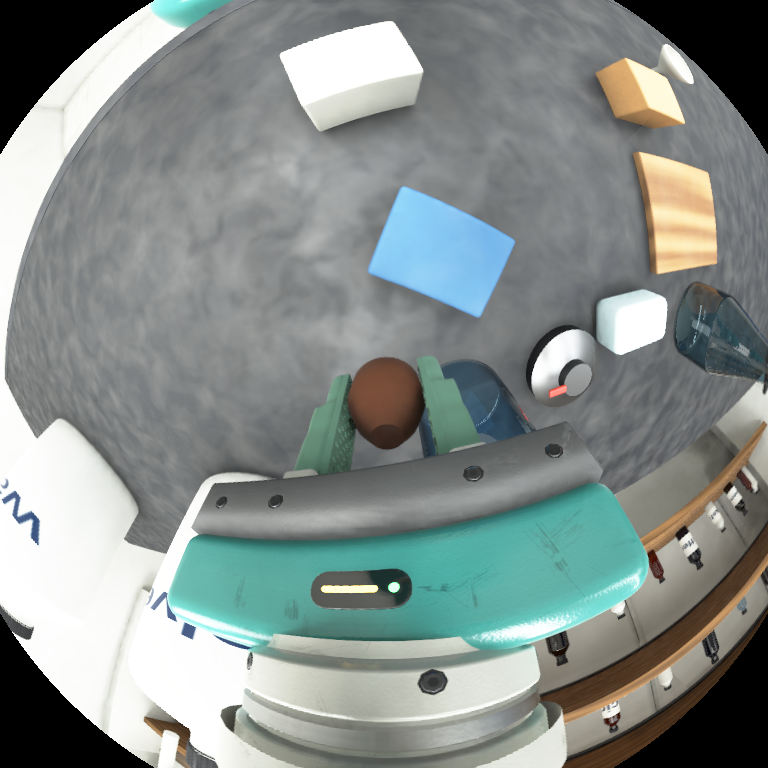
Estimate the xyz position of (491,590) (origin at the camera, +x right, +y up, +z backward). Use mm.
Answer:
(18, -34, -33)

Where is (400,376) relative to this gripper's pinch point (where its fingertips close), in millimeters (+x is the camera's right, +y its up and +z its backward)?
(6, 1, 34)

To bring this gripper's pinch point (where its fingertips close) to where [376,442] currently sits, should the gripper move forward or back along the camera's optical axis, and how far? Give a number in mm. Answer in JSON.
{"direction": "back", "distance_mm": 42}

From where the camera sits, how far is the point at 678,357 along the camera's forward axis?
0.233 m

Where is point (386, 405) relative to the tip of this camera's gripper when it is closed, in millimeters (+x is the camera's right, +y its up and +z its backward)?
(-1, -11, 44)

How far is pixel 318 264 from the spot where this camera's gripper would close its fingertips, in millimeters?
119

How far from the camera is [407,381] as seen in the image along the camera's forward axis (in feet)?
0.390

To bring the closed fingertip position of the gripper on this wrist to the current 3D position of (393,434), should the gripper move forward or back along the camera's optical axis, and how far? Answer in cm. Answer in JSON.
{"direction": "back", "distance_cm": 4.5}

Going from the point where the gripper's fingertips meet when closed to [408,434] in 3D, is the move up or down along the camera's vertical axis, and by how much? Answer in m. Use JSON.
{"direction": "down", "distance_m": 0.023}

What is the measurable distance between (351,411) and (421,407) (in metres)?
0.032

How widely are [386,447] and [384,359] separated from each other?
0.044m

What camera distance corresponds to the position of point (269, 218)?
17.8 cm

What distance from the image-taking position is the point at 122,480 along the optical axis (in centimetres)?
37.8

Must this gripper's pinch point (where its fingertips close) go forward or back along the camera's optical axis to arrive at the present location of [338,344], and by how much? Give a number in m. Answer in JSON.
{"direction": "forward", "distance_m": 0.083}

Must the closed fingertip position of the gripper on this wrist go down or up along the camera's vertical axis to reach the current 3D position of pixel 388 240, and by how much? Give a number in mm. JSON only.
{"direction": "up", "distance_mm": 83}

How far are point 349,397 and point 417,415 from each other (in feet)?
0.108

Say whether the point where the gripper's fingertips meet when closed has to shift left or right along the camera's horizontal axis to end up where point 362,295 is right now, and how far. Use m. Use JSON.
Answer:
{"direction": "left", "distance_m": 0.019}

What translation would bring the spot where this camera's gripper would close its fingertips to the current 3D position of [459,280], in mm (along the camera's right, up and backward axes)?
(45, 63, -2)

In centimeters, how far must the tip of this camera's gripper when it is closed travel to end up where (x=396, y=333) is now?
8.9

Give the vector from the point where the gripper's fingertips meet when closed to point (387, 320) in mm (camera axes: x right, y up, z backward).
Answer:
(1, 52, -72)
